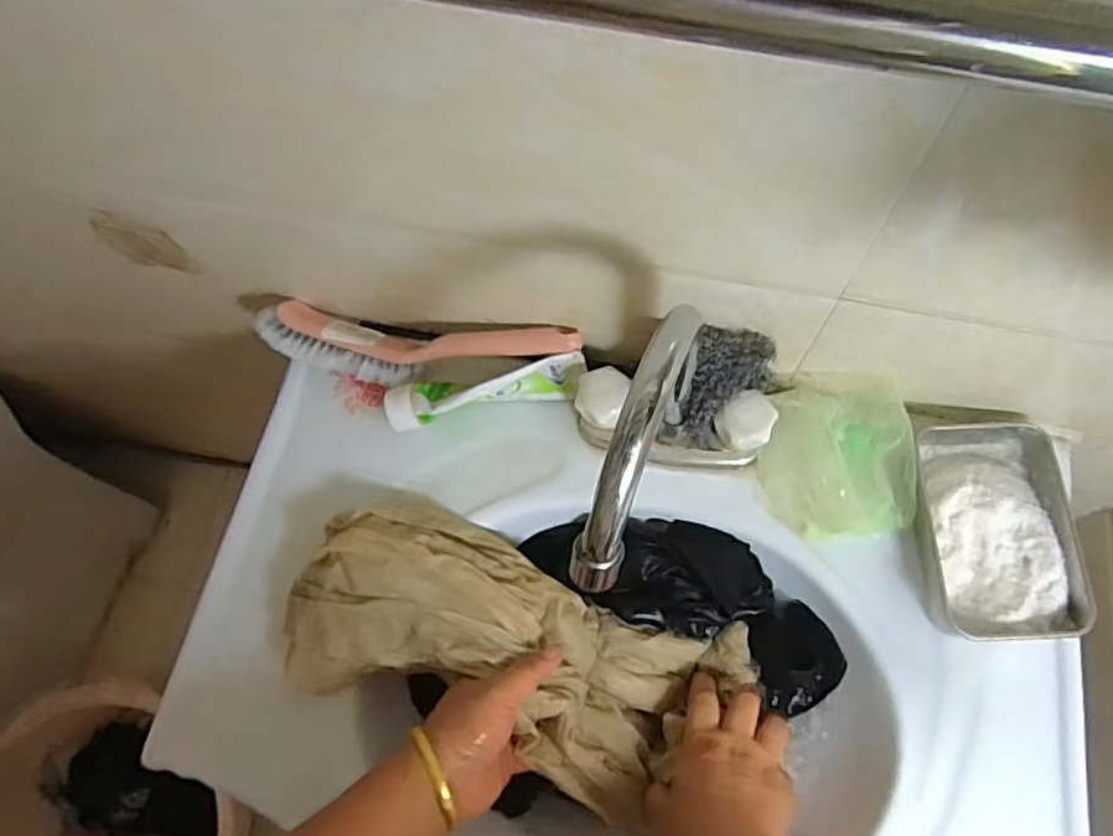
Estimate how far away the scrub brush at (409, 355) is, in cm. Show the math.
Edges: (256, 318), (579, 351)
Real size across the line of sight ≈ 24.7 cm
Size in the image = √((579 − 256)² + (351 − 318)²) = 325 px
Focal length ≈ 690 px
Distance from the camera = focal length × real size / size in the image = 690 × 24.7 / 325 = 52.4 cm
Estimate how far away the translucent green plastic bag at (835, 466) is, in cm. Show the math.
Edges: (835, 373), (835, 536)
Real size across the line of sight ≈ 12.0 cm
Size in the image = 536 − 373 = 163 px
Distance from the camera = focal length × real size / size in the image = 690 × 12.0 / 163 = 50.8 cm
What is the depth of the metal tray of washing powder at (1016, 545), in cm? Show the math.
Edges: (1005, 422), (1005, 641)
Real size across the line of sight ≈ 15.8 cm
Size in the image = 641 − 422 = 219 px
Distance from the camera = focal length × real size / size in the image = 690 × 15.8 / 219 = 49.8 cm
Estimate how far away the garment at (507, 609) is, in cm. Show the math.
Edges: (339, 517), (734, 689)
Real size across the line of sight ≈ 29.5 cm
Size in the image = √((734 − 339)² + (689 − 517)²) = 431 px
Distance from the camera = focal length × real size / size in the image = 690 × 29.5 / 431 = 47.2 cm
